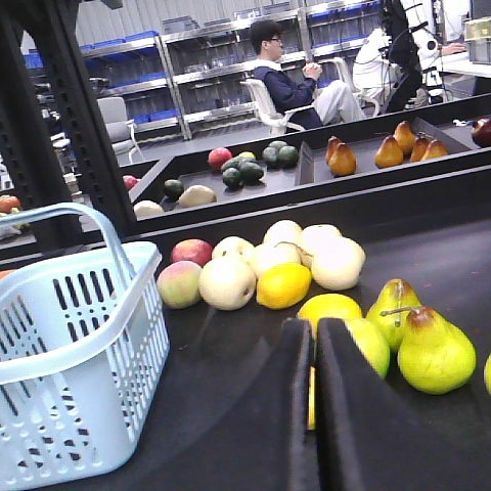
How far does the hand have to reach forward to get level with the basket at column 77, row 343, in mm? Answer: 272
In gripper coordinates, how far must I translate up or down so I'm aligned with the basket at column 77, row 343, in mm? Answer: down: 175
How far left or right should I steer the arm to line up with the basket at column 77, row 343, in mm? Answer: left: 196
